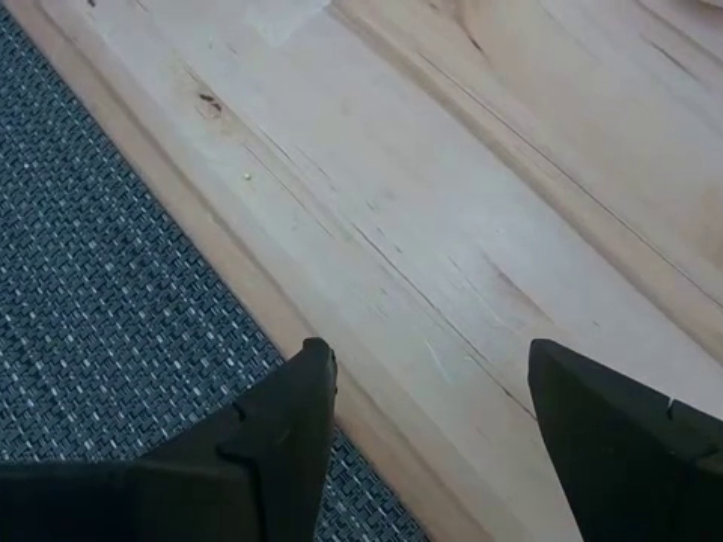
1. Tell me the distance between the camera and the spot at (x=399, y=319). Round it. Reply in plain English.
I'd say 14 cm.
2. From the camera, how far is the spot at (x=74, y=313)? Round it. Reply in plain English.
The depth is 16 cm.
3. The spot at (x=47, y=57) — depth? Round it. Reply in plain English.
19 cm.
